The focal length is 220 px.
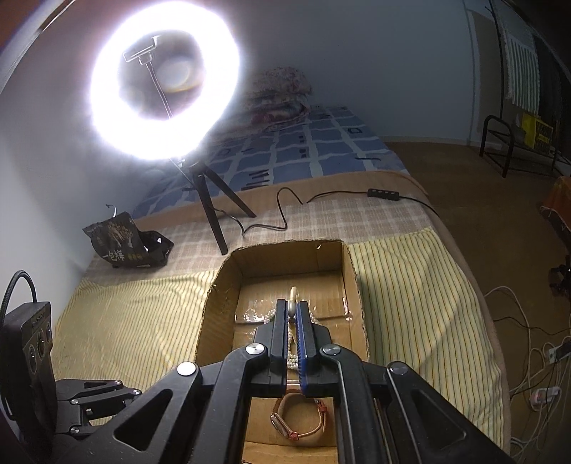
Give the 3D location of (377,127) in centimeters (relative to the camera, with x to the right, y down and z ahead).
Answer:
(67.3, -89.7, 136.2)

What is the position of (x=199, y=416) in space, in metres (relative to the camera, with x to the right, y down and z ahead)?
(-0.029, 0.056, 0.053)

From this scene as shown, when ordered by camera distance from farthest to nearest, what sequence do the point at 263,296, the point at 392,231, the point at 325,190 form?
the point at 325,190
the point at 392,231
the point at 263,296

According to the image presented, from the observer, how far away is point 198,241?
45.2 cm

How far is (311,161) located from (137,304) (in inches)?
23.97

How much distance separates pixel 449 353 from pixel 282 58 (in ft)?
5.32

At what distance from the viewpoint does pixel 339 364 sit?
0.07 m

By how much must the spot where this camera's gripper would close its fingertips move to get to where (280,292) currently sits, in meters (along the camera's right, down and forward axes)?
(-0.010, 0.027, 0.179)

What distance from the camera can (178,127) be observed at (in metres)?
0.28

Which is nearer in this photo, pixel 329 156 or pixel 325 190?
pixel 325 190

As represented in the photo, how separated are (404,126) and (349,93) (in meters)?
0.50

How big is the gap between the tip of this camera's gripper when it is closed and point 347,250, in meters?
0.15

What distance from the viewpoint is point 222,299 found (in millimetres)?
282

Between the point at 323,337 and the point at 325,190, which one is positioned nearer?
the point at 323,337

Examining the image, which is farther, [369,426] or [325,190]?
[325,190]

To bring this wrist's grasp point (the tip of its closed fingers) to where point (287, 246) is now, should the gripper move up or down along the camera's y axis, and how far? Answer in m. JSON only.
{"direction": "up", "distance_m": 0.039}

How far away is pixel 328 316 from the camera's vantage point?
26.8cm

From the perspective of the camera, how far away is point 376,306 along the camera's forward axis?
0.27 metres

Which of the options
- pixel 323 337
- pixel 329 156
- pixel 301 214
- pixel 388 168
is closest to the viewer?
pixel 323 337

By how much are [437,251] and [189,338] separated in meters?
0.41

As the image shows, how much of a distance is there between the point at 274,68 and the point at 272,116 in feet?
0.86

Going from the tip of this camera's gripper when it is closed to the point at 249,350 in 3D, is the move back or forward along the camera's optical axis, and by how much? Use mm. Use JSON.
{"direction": "back", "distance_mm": 52}

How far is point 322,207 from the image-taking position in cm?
43.7

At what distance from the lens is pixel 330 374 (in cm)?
7.0

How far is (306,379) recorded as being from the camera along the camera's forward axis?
68 millimetres

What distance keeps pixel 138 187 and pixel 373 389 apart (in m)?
1.04

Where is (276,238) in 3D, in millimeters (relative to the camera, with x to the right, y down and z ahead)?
(-20, -18, 405)
